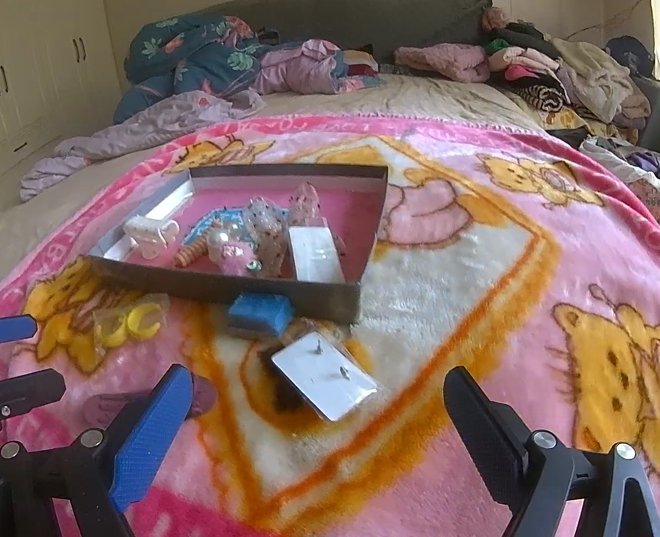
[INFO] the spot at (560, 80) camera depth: 108.8 centimetres.
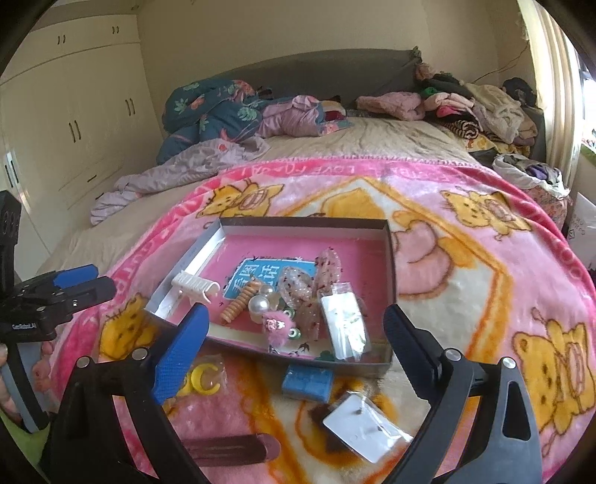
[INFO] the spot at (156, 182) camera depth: 84.1 centimetres.
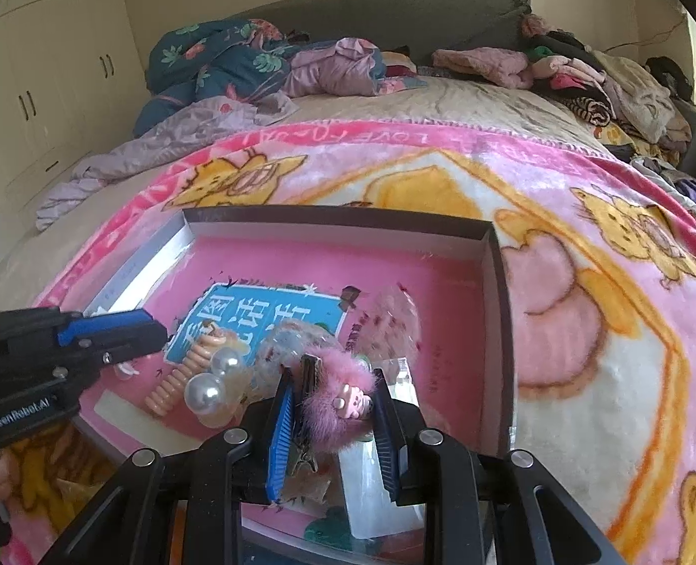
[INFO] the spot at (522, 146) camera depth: 44.1 centimetres.
